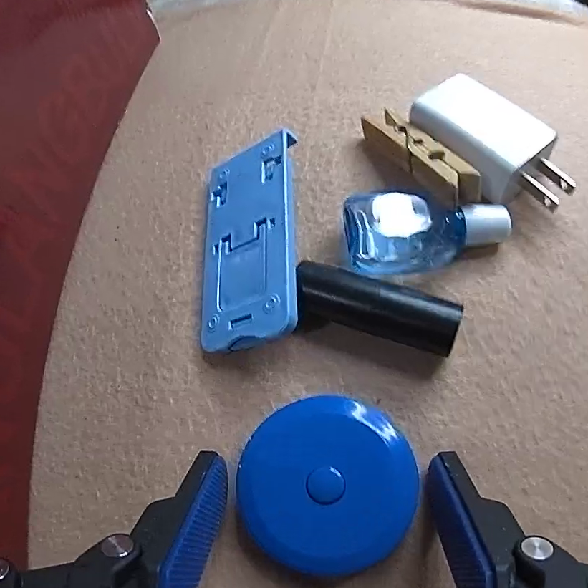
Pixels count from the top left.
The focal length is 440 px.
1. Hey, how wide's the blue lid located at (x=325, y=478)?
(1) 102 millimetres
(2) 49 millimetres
(2)
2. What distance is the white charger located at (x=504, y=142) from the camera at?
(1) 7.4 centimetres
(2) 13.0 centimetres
(2)
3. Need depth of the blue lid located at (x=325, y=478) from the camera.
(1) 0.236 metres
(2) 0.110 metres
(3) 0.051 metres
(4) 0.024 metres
(2)
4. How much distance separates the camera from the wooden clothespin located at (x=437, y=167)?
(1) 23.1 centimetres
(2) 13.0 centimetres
(2)
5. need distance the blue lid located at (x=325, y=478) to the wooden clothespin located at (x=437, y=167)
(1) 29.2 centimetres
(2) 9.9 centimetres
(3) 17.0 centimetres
(2)
